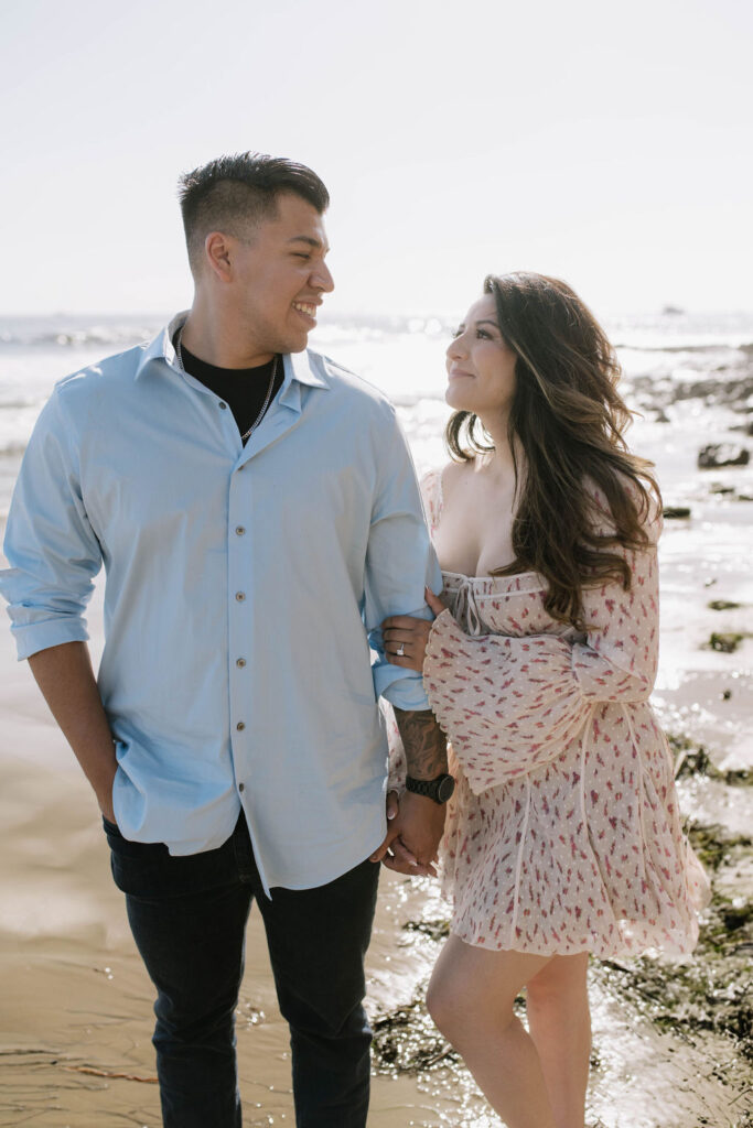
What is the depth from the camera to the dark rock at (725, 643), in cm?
629.7
